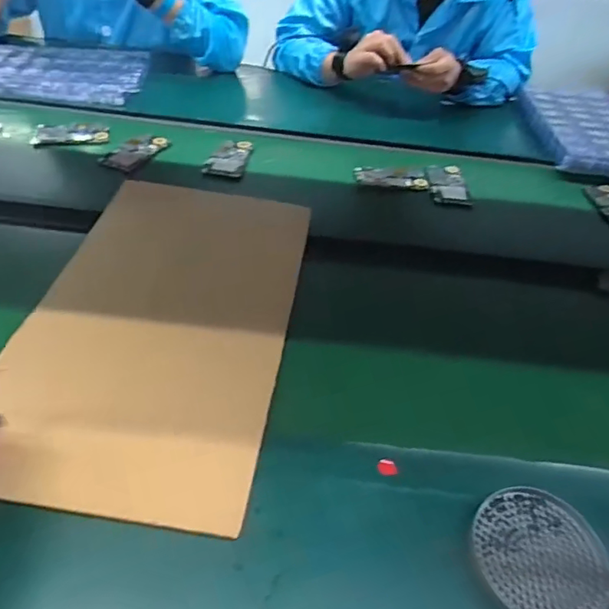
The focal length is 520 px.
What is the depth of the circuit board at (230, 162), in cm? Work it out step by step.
Endpoints: (202, 172), (252, 144)
True span: about 10.2 cm
Span in pixels = sqrt((252 - 202)^2 + (172 - 144)^2) = 57 px
Depth = focal length * true span / span in pixels = 520 * 10.2 / 57 = 93.1 cm
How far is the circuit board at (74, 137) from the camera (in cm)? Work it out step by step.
Endpoints: (30, 139), (109, 135)
True span: about 14.1 cm
Span in pixels = sqrt((109 - 30)^2 + (139 - 135)^2) = 79 px
Depth = focal length * true span / span in pixels = 520 * 14.1 / 79 = 92.8 cm
